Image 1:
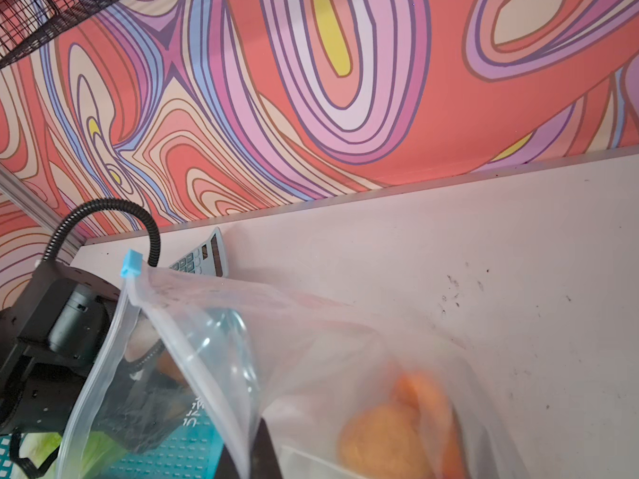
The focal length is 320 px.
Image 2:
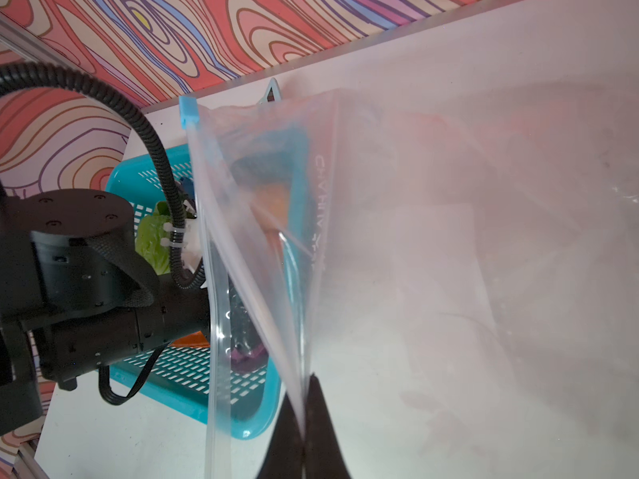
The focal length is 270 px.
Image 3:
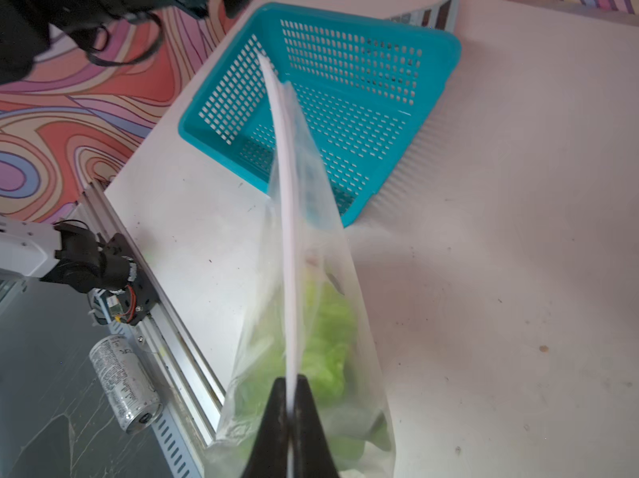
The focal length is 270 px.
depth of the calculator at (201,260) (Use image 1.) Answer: 53.3 cm
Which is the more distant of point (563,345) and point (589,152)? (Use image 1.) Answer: Point (589,152)
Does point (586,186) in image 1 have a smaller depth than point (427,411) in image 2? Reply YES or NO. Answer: NO
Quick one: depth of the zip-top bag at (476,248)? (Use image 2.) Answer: 26.3 cm
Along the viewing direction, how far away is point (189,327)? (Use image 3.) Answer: 43.3 cm
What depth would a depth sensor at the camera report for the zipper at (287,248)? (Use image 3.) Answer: 9.1 cm
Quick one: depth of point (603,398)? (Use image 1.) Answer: 33.4 cm
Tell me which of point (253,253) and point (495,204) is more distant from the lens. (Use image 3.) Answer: Point (253,253)
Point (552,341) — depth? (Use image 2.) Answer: 22.5 cm
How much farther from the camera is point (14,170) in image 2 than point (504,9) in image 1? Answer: 8.5 cm
